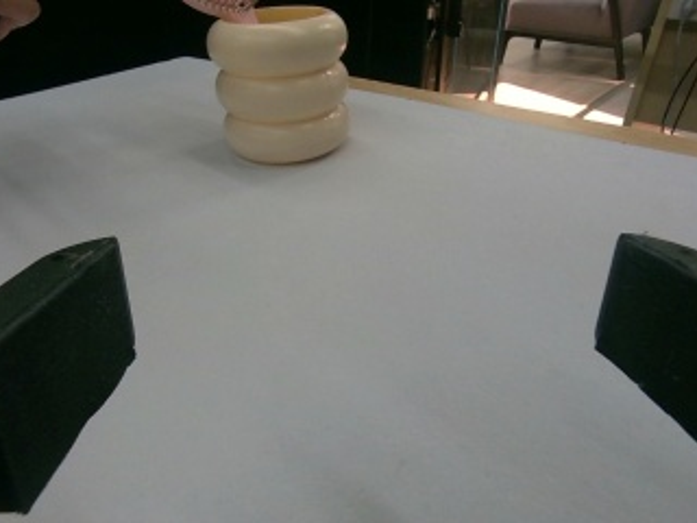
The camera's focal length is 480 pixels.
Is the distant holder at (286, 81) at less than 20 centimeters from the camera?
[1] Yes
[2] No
2
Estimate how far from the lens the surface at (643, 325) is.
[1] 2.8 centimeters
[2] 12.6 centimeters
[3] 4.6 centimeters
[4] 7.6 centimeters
4
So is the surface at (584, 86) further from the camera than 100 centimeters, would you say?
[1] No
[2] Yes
2
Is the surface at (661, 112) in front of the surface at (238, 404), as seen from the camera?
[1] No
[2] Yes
1
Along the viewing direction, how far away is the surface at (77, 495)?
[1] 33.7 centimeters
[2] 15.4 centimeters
2
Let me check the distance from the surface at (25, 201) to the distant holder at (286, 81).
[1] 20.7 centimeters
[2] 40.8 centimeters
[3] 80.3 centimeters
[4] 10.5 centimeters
1
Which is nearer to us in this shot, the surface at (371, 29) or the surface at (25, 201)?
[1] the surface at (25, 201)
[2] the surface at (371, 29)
1
